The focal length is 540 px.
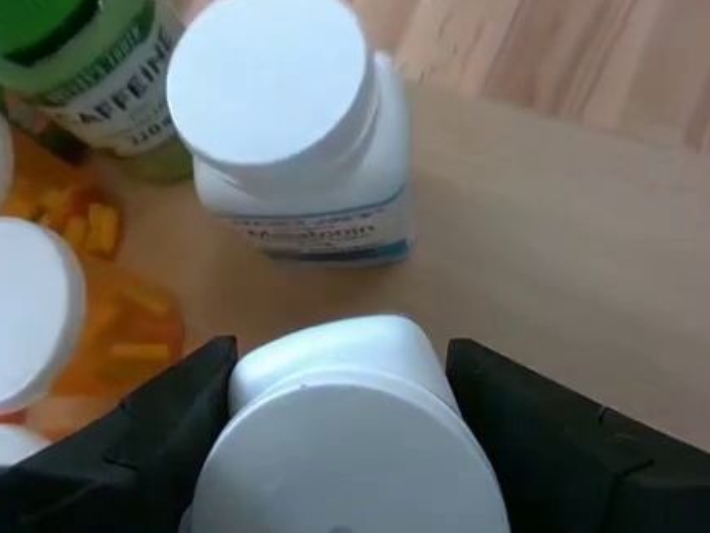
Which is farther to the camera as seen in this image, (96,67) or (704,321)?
(704,321)

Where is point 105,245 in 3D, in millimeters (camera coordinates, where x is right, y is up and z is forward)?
(-87, 7, 178)

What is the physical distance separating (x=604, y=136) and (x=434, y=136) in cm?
5.0

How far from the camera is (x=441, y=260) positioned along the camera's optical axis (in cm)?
16.9

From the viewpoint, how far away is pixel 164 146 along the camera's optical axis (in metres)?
0.163

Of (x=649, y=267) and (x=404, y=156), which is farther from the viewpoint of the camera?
(x=649, y=267)

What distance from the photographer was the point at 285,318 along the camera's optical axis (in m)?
0.171

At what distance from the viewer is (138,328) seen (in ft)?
0.502

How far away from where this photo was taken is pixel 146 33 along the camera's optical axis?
13.3 cm

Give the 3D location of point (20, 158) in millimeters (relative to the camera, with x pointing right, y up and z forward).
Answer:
(-93, 30, 140)

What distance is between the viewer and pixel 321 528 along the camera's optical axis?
0.227ft

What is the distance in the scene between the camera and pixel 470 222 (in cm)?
16.9

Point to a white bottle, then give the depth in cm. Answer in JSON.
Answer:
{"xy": [343, 456], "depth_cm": 6.9}

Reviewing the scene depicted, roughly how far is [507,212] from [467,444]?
0.111 m

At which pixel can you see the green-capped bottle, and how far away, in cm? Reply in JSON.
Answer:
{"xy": [76, 43], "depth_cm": 11.9}

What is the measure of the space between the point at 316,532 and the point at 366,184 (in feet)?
0.227

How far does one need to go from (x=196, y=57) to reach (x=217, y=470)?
0.075m

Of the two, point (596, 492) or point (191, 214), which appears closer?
point (596, 492)

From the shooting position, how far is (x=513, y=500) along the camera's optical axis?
83mm
